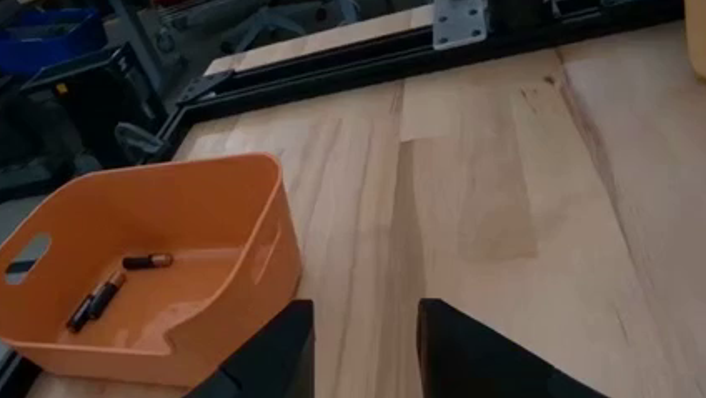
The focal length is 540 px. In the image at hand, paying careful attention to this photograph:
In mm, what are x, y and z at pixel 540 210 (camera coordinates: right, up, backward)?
(119, -8, -355)

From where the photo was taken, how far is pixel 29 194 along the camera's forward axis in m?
2.66

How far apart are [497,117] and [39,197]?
275.9cm

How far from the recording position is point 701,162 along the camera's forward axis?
35.1cm

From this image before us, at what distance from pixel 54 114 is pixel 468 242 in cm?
254.7

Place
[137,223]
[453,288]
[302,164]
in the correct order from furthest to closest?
[302,164] > [137,223] > [453,288]

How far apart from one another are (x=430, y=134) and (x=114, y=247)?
0.28 metres

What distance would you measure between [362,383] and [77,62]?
2449mm

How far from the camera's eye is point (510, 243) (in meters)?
0.34

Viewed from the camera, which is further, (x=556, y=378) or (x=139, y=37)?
(x=139, y=37)

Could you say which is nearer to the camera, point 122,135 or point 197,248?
point 197,248

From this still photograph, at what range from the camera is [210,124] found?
1.975ft

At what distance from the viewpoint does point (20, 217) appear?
2481 millimetres

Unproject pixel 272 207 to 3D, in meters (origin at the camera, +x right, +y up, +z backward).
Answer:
(-0.047, -0.005, -0.308)

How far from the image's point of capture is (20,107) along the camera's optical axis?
244.3 centimetres

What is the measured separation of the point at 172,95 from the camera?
3081mm

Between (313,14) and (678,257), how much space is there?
3.26m

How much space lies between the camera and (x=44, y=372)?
36.0 cm

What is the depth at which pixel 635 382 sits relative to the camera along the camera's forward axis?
25.1 centimetres

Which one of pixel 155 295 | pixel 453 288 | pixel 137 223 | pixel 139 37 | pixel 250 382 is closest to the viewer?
pixel 250 382

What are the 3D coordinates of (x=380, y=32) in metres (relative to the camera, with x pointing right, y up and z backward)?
(0.031, 0.196, -0.654)

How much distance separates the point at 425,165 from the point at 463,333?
34.7cm
